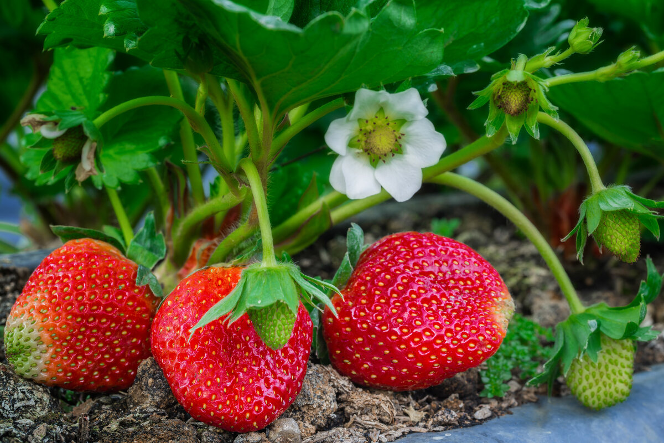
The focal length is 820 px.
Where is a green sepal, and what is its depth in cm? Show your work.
Pixel: (268, 292)
Opposite edges: (190, 329), (328, 283)
Apparent size = sqrt((328 - 190)^2 + (329 - 283)^2) = 145 px
Physical size ≈ 2.9 cm
Distance = focal length * physical size / apparent size = 820 * 2.9 / 145 = 16.4 cm
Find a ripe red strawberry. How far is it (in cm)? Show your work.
Pixel: (417, 313)
Opposite edges: (328, 345), (502, 282)
Apparent size = sqrt((502 - 328)^2 + (345 - 282)^2) = 185 px
Physical size ≈ 4.4 cm
Distance = focal length * physical size / apparent size = 820 * 4.4 / 185 = 19.5 cm
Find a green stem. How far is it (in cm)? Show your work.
Pixel: (520, 225)
Opposite edges: (447, 172), (584, 307)
Apparent size = sqrt((584 - 447)^2 + (307 - 172)^2) = 192 px
Physical size ≈ 5.0 cm
Distance = focal length * physical size / apparent size = 820 * 5.0 / 192 = 21.4 cm
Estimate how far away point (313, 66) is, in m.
0.16
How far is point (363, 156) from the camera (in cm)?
17.7
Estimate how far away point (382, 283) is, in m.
0.20
